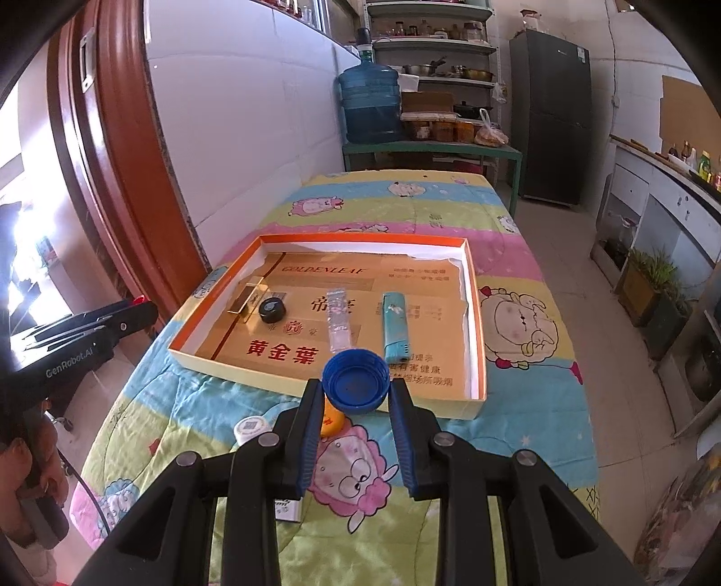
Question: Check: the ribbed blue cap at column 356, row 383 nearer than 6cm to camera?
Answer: No

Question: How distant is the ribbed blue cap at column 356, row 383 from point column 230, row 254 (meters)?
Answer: About 0.419m

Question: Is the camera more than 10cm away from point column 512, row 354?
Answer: Yes

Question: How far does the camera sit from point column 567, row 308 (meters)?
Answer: About 0.961m

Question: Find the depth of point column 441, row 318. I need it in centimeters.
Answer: About 27.5cm

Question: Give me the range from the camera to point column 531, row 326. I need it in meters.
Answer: About 0.256m

